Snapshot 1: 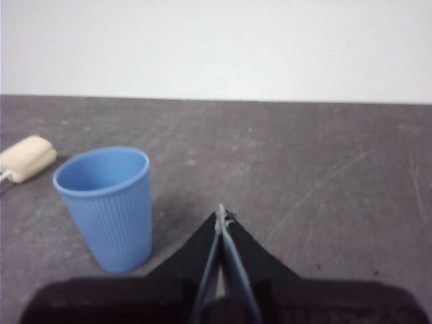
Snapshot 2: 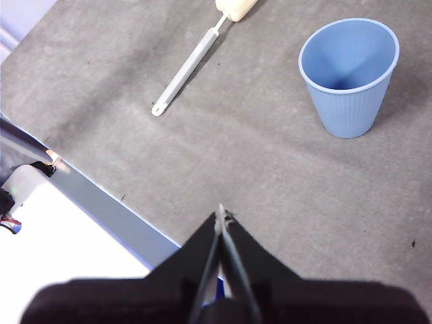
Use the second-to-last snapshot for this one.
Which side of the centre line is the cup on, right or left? left
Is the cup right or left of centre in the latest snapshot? right
